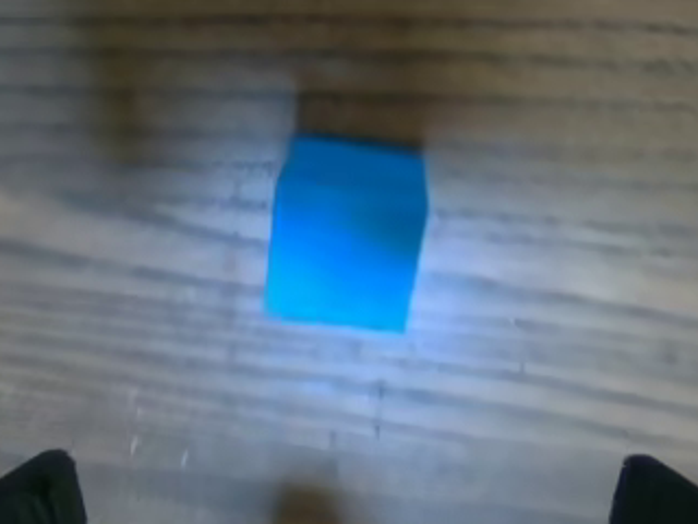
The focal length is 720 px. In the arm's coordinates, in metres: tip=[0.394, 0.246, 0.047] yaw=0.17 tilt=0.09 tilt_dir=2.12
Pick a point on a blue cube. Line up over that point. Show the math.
Blue cube: pixel (350, 230)
Going straight down, the gripper lands at: (364, 293)
Offset right in the picture: about -0.003 m
Offset up in the picture: about 0.026 m
Picture right, in the arm's axes = (cos(yaw), sin(yaw)) = (cos(0.17), sin(0.17)) = (0.986, 0.169)
Picture up, in the arm's axes = (-sin(yaw), cos(yaw)) = (-0.169, 0.986)
Move = offset right * picture right + offset up * picture up = -0.003 * (0.986, 0.169) + 0.026 * (-0.169, 0.986) = (-0.007, 0.025) m
Target = tip + move = (0.394, 0.246) + (-0.007, 0.025) = (0.387, 0.271) m
Distance to move = sqrt((-0.007)^2 + 0.025^2) = 0.026 m
Lined up before the move (within 0.02 m)? 0.026 >= 0.02, so no
